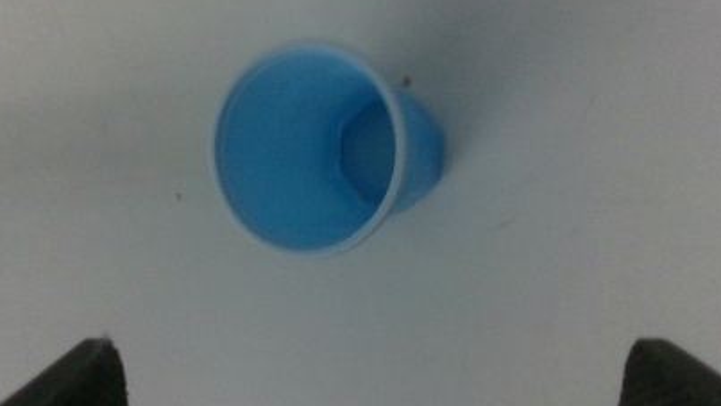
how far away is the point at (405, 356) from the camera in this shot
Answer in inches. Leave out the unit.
13.1
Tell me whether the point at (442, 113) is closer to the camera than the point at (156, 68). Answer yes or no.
yes
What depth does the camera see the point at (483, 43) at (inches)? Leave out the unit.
12.5
